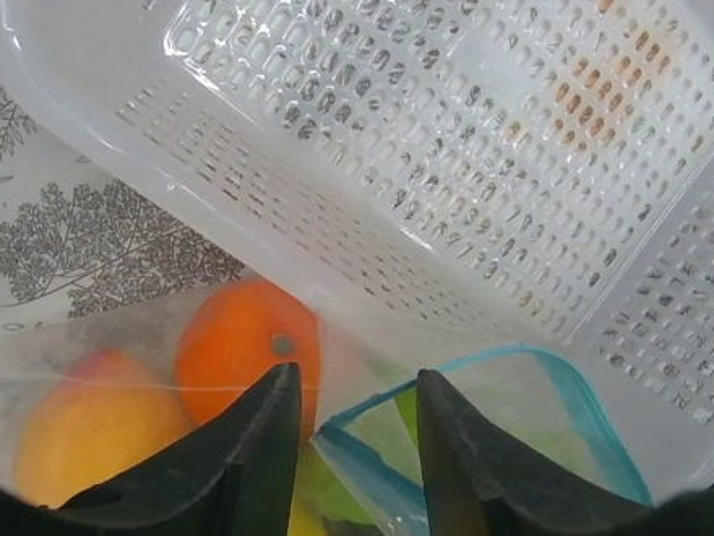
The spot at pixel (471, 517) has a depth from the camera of 2.7 inches.
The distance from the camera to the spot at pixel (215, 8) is 11.3 inches.
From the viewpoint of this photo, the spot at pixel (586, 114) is 13.5 inches away.
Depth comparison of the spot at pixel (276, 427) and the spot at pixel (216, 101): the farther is the spot at pixel (216, 101).
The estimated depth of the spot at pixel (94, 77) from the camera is 8.5 inches.
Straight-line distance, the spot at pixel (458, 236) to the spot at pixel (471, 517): 11.0 inches.
